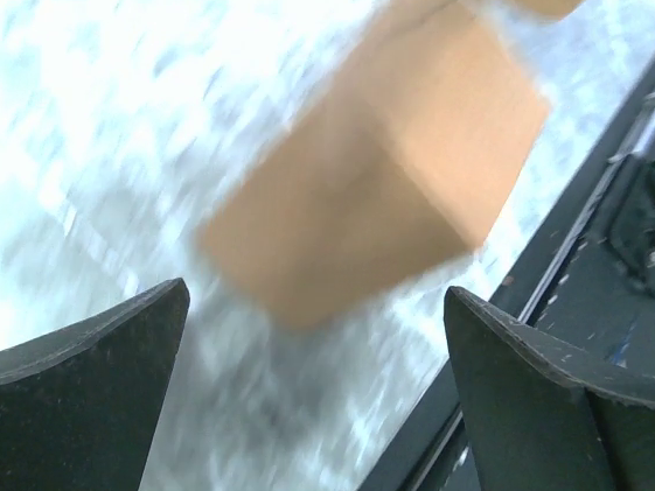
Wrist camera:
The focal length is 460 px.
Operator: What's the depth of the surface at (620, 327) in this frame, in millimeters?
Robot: 309
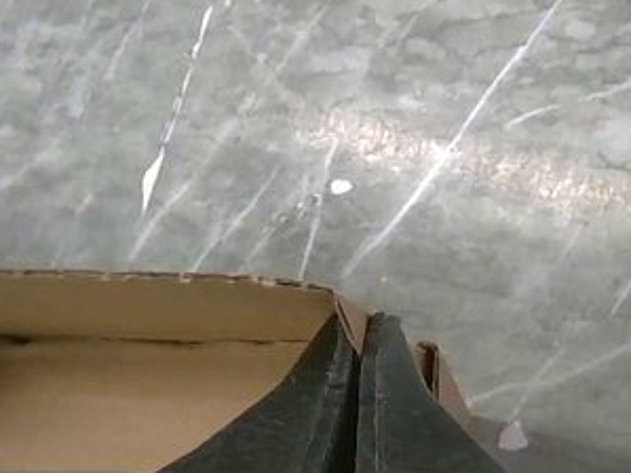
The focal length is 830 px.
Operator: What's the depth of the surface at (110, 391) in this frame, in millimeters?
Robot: 191
